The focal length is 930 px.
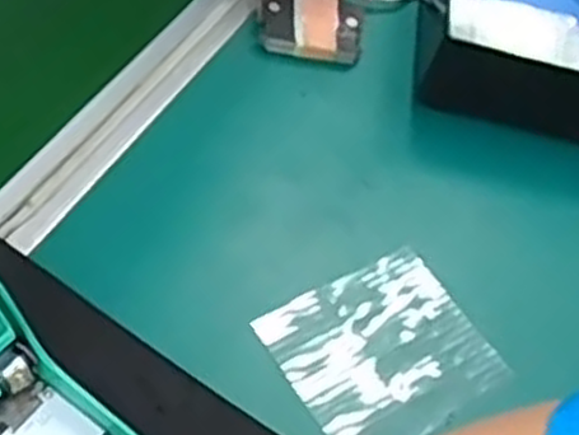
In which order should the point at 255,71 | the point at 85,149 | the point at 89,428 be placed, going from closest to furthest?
the point at 89,428, the point at 85,149, the point at 255,71

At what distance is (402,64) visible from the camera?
60.4 centimetres

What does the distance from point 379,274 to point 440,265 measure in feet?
0.131

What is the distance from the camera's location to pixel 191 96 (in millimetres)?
545

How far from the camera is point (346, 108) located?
0.579 metres

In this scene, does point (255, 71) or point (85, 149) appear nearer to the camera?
point (85, 149)

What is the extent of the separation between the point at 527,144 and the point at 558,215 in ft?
0.154

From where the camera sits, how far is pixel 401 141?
1.892ft

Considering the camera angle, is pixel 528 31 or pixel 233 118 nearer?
pixel 233 118

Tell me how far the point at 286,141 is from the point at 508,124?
0.461 feet

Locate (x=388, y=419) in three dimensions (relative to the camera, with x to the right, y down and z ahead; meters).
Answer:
(0.047, 0.097, 0.466)

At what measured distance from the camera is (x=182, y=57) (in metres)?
0.558

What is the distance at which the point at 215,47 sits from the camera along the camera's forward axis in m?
0.565

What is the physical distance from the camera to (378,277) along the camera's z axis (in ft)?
1.681

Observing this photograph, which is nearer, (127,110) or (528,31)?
(127,110)

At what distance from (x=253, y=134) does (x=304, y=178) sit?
0.041 meters

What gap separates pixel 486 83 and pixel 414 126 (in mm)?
50

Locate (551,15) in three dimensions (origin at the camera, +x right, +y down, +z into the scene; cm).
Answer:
(17.4, -13.5, 62.9)

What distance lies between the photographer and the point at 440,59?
56.4 centimetres

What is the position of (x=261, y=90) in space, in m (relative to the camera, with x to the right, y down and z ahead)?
(-0.017, -0.078, 0.568)

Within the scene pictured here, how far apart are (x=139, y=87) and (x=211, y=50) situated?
0.169 ft

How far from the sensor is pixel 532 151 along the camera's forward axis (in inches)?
23.18

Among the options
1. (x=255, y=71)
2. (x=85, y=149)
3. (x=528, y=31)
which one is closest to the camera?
(x=85, y=149)
